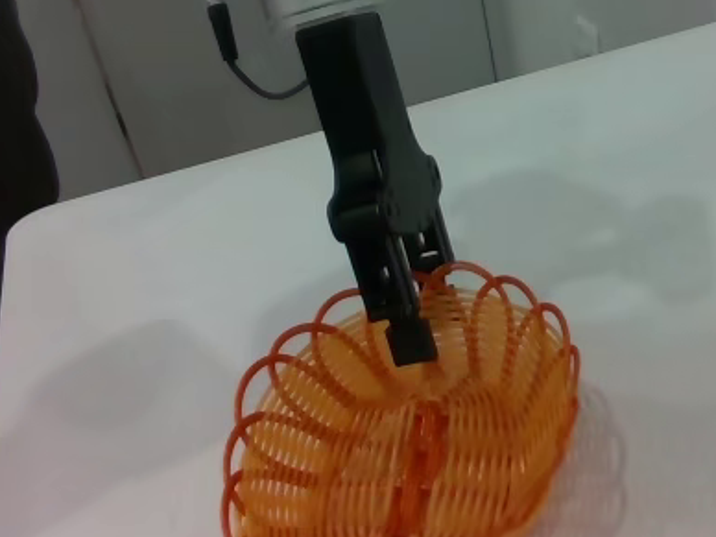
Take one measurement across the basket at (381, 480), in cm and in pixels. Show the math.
True size ≈ 13.3 cm
Opposite edges: (232, 431), (568, 445)
Size in pixels = √((568 - 232)² + (445 - 431)²) = 336 px
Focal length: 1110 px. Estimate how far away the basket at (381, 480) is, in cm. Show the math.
Distance = focal length × true size / size in pixels = 1110 × 13.3 / 336 = 43.9 cm
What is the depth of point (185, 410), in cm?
53.6
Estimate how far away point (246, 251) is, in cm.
65.9
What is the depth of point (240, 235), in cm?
67.8
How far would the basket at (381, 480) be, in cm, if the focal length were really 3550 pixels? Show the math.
Distance = focal length × true size / size in pixels = 3550 × 13.3 / 336 = 140.5 cm
